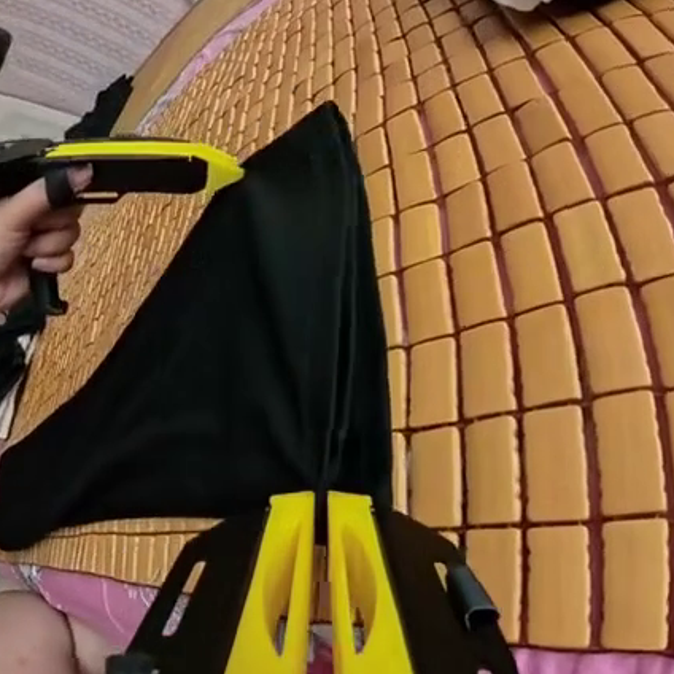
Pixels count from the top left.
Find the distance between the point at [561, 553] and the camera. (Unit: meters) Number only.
0.107
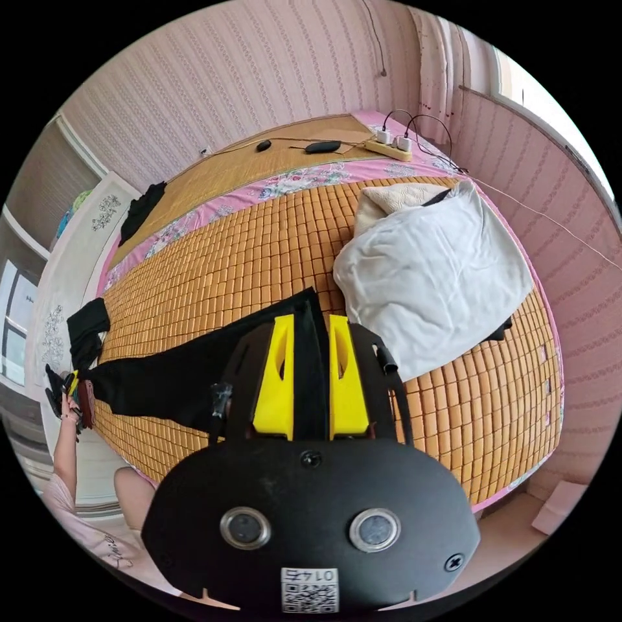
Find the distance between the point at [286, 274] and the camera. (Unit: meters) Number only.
0.339
